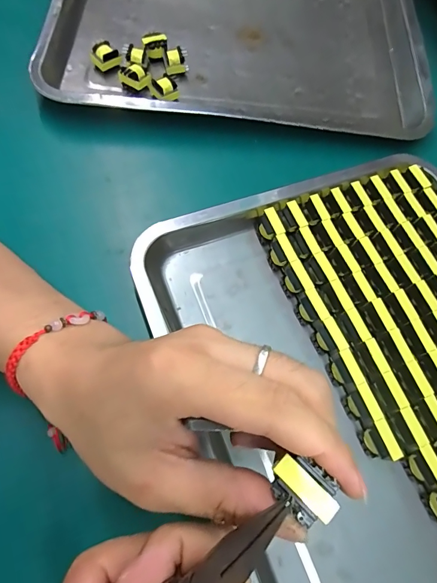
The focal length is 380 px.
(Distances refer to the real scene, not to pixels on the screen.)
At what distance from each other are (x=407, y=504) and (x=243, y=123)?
31.6 cm

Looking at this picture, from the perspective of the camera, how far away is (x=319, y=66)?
1.301 ft

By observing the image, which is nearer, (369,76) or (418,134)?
(418,134)

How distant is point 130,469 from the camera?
0.496 ft

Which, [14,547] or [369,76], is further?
[369,76]

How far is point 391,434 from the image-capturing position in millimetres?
248

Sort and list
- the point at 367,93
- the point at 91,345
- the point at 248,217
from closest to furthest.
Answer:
the point at 91,345
the point at 248,217
the point at 367,93

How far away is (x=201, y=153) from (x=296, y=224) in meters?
0.111

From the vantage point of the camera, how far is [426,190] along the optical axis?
32.2 centimetres

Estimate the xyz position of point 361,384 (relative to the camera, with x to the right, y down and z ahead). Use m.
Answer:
(0.097, 0.062, 0.258)

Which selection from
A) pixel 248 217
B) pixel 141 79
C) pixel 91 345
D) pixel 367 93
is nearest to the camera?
pixel 91 345

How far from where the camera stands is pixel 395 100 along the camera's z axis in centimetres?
38.3

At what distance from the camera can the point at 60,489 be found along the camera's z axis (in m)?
0.261

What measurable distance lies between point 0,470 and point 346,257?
0.920 ft

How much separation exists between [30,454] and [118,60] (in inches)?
13.65

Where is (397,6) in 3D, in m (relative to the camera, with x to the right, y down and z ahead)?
(0.203, -0.323, 0.409)

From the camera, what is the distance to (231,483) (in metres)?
0.148

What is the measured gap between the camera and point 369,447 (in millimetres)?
258

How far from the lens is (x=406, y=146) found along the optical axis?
13.91 inches

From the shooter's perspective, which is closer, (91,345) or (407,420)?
(91,345)

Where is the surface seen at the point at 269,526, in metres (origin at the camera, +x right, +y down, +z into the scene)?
(0.018, 0.080, 0.134)

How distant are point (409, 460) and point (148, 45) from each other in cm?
42.1

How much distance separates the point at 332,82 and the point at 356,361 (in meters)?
0.300
